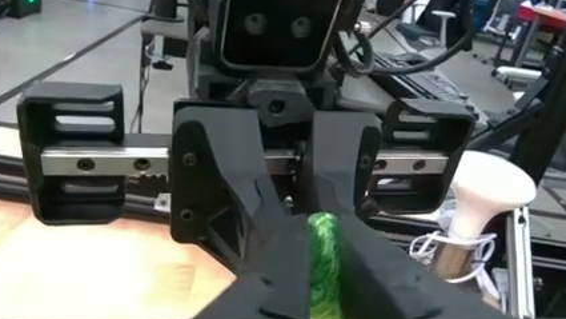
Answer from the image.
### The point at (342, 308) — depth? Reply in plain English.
Somewhere near 3.7 in.

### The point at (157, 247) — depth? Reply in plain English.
Somewhere near 19.7 in.

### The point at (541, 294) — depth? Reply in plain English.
Somewhere near 23.4 in.

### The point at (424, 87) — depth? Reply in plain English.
Somewhere near 38.1 in.

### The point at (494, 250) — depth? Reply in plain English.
Somewhere near 21.5 in.

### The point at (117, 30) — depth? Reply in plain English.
Somewhere near 169.5 in.

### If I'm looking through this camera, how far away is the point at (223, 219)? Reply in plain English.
The camera is 6.5 in from the point at (223, 219).

